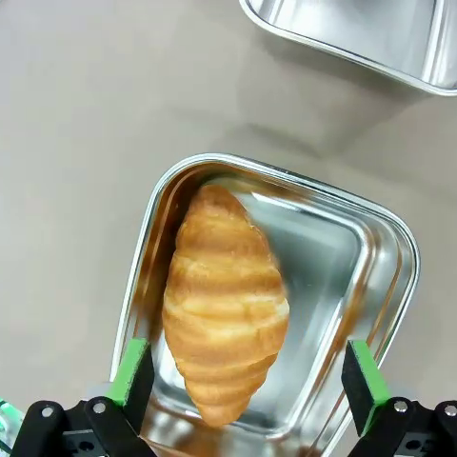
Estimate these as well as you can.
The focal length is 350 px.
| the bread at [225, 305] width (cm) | 6.9 |
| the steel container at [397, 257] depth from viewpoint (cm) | 16.0 |
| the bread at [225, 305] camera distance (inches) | 6.6 |
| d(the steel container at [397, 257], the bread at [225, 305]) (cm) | 8.8 |
